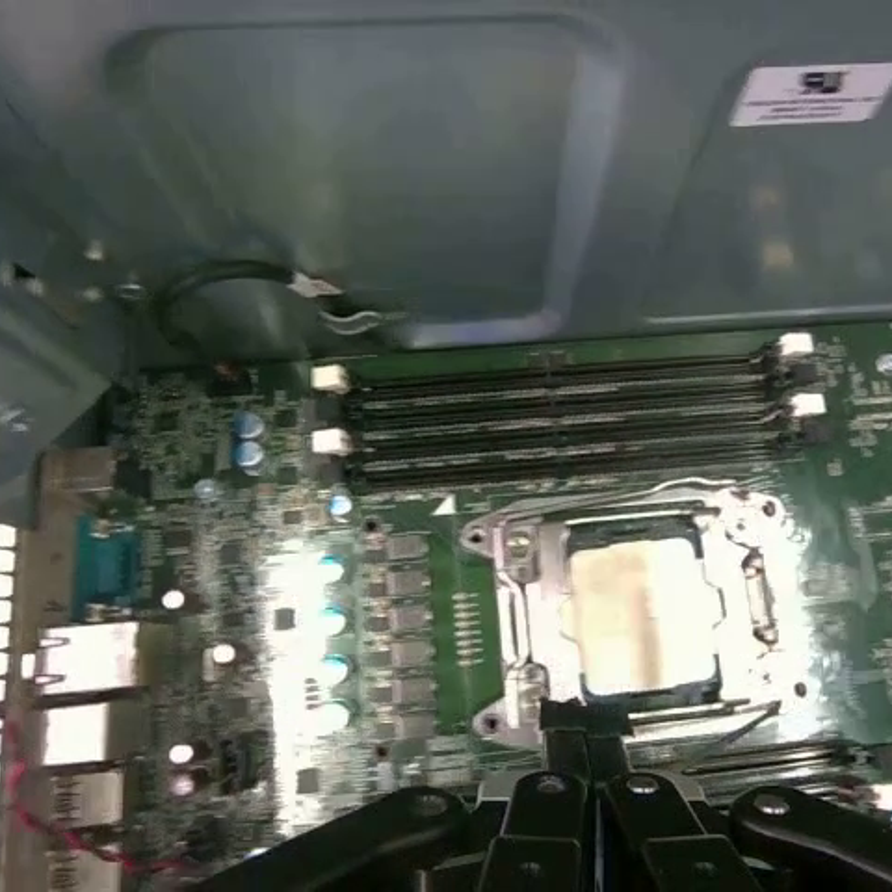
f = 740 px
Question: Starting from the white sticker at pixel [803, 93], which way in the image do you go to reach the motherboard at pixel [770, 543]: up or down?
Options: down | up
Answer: down

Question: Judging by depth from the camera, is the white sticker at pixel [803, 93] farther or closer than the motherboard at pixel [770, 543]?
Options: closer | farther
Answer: closer

